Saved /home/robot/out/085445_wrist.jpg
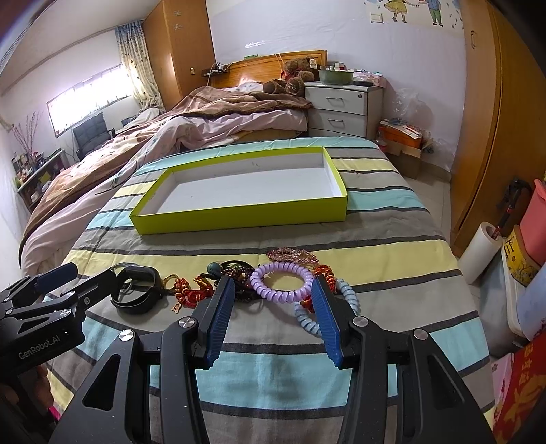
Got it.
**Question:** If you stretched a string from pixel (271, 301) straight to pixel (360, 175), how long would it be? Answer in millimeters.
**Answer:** Looks like 241 millimeters.

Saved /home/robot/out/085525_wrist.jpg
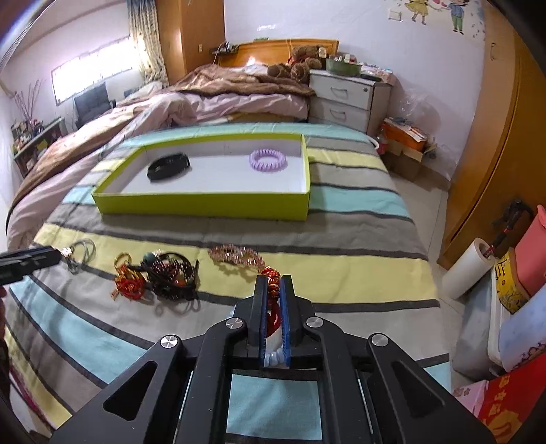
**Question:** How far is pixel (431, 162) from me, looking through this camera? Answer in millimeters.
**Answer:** About 1116 millimeters from the camera.

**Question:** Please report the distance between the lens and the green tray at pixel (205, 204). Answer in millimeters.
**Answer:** I'd estimate 197 millimeters.

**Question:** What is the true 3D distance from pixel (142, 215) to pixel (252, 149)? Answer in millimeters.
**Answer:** Estimated: 185 millimeters.

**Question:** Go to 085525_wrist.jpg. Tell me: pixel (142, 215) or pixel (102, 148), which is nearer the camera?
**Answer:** Pixel (142, 215) sits closer.

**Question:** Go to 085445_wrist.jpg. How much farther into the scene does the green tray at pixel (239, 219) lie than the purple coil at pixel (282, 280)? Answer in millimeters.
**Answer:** Looks like 44 millimeters.

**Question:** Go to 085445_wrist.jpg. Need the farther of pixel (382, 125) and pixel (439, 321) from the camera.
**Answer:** pixel (382, 125)

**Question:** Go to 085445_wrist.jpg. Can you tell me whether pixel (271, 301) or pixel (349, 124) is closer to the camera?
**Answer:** Pixel (271, 301) sits closer.

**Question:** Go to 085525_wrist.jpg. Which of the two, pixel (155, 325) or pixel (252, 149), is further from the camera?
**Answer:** It's pixel (252, 149).

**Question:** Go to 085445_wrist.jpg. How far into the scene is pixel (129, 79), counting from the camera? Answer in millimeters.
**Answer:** Its depth is about 1772 millimeters.

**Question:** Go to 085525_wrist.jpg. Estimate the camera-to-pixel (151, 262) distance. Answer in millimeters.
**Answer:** I'd estimate 155 millimeters.

